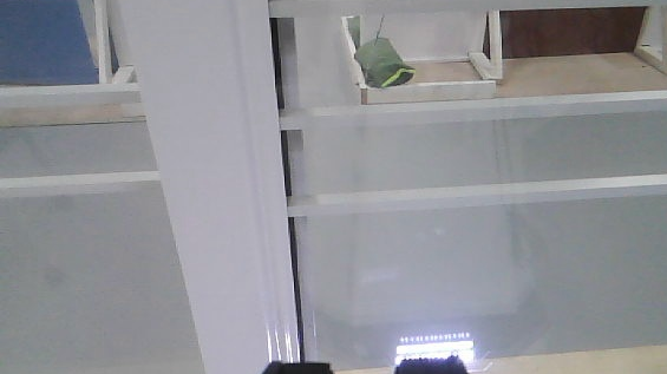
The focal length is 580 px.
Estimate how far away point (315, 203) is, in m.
0.41
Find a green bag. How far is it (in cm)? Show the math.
Position in the image: (384, 69)
Endpoints: (373, 40), (395, 85)
Span in pixels = sqrt((395 - 373)**2 + (85 - 40)**2) = 50 px
Real span ~ 3.1 cm
Distance = focal length * real span / span in pixels = 580 * 3.1 / 50 = 36.0 cm
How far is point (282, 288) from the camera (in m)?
0.43
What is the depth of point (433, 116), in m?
0.38
